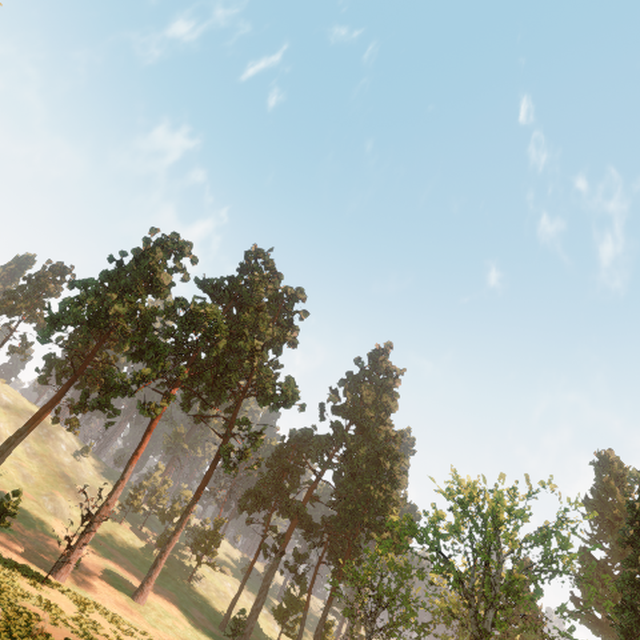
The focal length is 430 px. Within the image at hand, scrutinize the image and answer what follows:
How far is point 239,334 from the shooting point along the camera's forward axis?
1803 inches

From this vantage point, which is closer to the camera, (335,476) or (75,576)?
(75,576)

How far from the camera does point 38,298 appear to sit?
196ft

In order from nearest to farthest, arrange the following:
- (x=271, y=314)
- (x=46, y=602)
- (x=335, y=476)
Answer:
(x=46, y=602), (x=271, y=314), (x=335, y=476)

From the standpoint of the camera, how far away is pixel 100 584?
37.2 metres

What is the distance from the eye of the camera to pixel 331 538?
57.1 metres

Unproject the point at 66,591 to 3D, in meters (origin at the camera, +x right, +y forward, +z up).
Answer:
(-17.06, 28.54, -17.97)

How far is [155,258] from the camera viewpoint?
4184 centimetres

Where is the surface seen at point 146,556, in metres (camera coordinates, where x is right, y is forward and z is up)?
(-23.04, 56.45, -30.72)

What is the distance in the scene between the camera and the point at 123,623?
28871mm

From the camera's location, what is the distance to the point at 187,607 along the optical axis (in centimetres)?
4870

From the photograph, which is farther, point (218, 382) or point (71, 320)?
point (218, 382)

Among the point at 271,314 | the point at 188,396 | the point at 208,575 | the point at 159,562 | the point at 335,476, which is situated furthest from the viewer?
the point at 208,575

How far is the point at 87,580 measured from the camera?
36.1m

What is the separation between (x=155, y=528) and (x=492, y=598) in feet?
193

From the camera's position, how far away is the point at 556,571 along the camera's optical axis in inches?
1636

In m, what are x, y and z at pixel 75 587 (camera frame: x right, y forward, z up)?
(-18.76, 32.60, -20.20)

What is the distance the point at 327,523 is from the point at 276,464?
10620 mm

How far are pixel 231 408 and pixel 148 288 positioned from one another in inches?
651

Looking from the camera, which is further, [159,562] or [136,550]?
[136,550]

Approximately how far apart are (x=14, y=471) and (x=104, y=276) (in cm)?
3301

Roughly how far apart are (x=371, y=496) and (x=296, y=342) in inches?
833

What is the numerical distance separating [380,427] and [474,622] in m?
22.5
